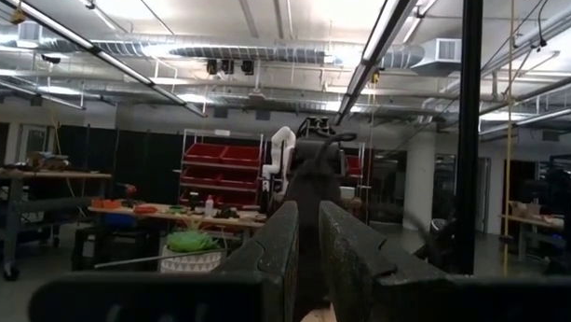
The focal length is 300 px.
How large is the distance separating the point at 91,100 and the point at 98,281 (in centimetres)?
580.5

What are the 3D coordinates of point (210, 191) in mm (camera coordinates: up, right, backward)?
(-366, -886, -3584)

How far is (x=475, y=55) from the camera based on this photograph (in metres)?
0.719

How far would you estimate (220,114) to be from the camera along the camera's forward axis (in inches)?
194.31

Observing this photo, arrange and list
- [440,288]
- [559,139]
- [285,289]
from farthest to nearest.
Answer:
[559,139], [285,289], [440,288]

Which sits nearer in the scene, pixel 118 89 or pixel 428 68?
pixel 428 68

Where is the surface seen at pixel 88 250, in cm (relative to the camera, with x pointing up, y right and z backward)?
(-76.1, -167.2, -253.5)

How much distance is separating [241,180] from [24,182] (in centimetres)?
212.8

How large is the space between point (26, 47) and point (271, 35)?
2875 millimetres

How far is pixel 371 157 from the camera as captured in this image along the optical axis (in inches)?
193.29

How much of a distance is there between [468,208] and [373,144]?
437.4 cm

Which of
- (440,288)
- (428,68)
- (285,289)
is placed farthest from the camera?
(428,68)

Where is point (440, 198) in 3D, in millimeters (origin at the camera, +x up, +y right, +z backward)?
(-591, 2450, -4743)

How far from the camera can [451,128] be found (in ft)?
16.429

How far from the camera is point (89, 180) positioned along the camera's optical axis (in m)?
3.506

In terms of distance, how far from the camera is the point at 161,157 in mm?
3746

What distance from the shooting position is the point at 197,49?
3567mm

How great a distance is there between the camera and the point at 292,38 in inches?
141.45

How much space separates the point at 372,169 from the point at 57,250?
14.151 ft

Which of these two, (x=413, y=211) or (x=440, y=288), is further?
(x=413, y=211)

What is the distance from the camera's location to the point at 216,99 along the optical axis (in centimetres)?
473.7

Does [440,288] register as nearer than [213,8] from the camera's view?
Yes

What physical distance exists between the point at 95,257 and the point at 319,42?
3.103 meters
